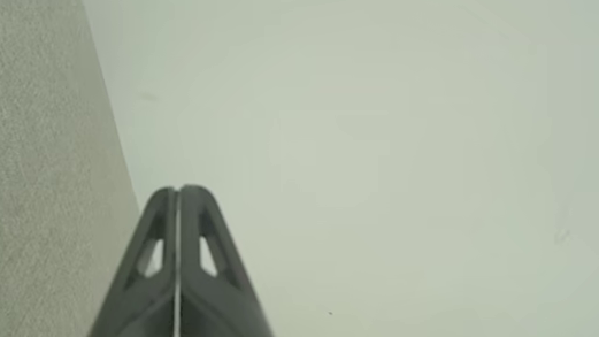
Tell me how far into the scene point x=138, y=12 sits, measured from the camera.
49.9 cm.
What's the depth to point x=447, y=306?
68.0 cm.
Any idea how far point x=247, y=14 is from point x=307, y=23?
5.5 cm.
